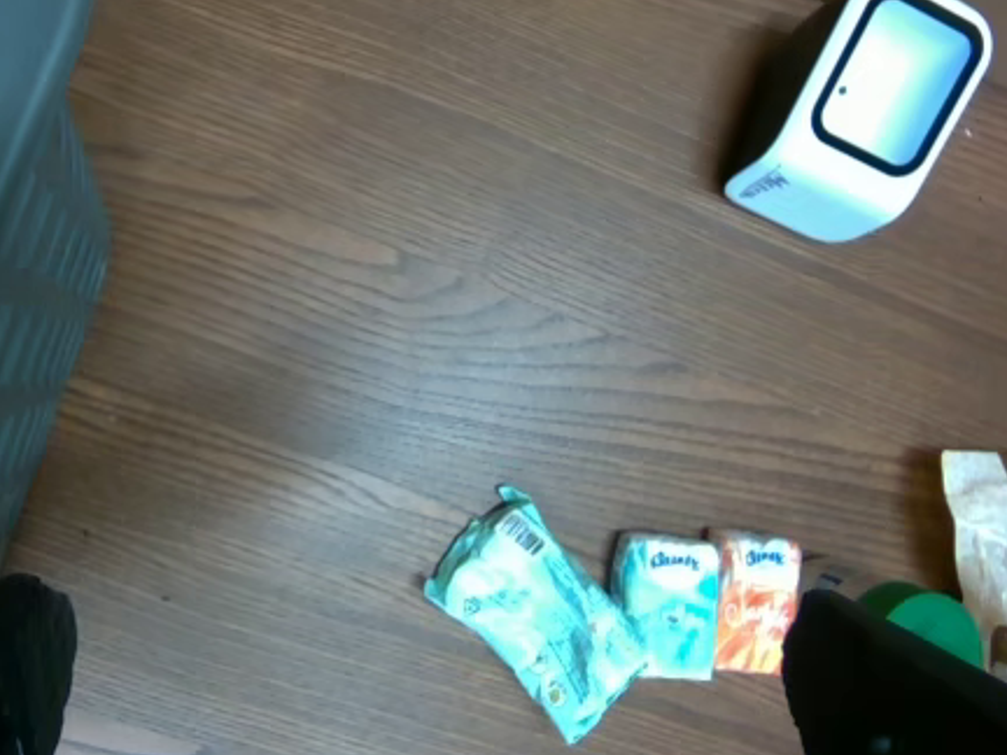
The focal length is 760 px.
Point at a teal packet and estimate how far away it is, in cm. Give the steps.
Pixel: (509, 583)
Edges: (462, 531), (619, 693)
Size in pixels = √((619 - 462)² + (693 - 531)²) = 226 px
Real size ≈ 11.7 cm
Depth = focal length · real size / size in pixels = 760 · 11.7 / 226 = 39.3 cm
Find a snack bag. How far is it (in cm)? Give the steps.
Pixel: (758, 560)
Edges: (755, 534), (755, 672)
Size in pixels = 672 - 534 = 138 px
Real size ≈ 7.8 cm
Depth = focal length · real size / size in pixels = 760 · 7.8 / 138 = 43.0 cm
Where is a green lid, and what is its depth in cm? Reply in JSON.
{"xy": [919, 609], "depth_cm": 38.4}
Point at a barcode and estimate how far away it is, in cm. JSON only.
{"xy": [516, 525], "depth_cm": 41.0}
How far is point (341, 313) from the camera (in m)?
0.419
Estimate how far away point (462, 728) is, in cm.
42.2
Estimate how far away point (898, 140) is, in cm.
41.0
